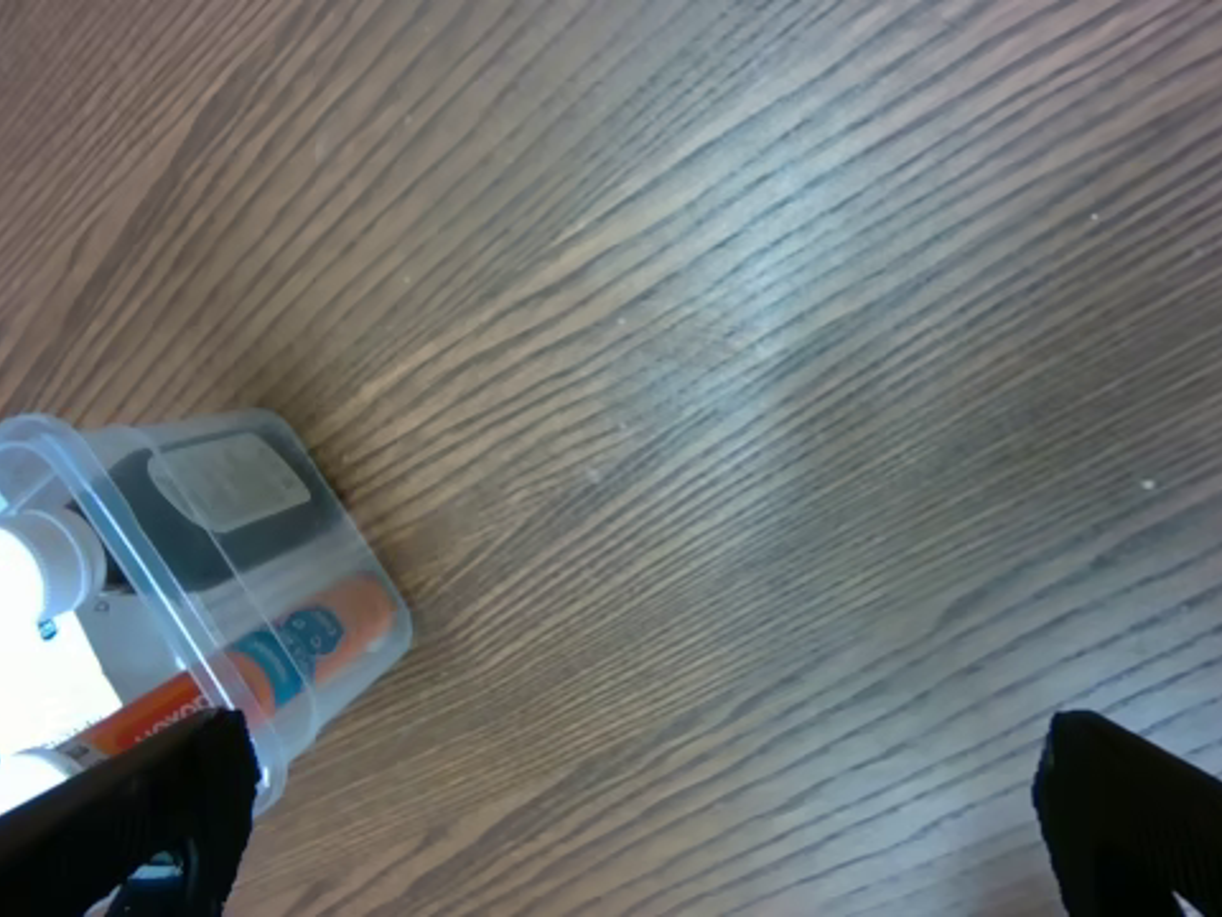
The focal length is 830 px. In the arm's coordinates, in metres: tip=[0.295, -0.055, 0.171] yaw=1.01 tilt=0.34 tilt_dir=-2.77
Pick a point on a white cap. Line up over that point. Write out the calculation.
White cap: at (34, 556)
Where the gripper would land: (792, 444)
Offset right in the picture ≈ -0.183 m
Offset up in the picture ≈ -0.019 m
Picture right, in the arm's axes = (cos(yaw), sin(yaw)) = (cos(1.01), sin(1.01)) = (0.532, 0.847)
Picture up, in the arm's axes = (-sin(yaw), cos(yaw)) = (-0.847, 0.532)
Move = offset right * picture right + offset up * picture up = -0.183 * (0.532, 0.847) + (-0.019) * (-0.847, 0.532) = (-0.081, -0.165) m
New position = tip + move = (0.295, -0.055) + (-0.081, -0.165) = (0.214, -0.220) m
Distance to move = sqrt((-0.081)^2 + (-0.165)^2) = 0.184 m
Already lined up (within 0.02 m)? 0.184 >= 0.02, so no
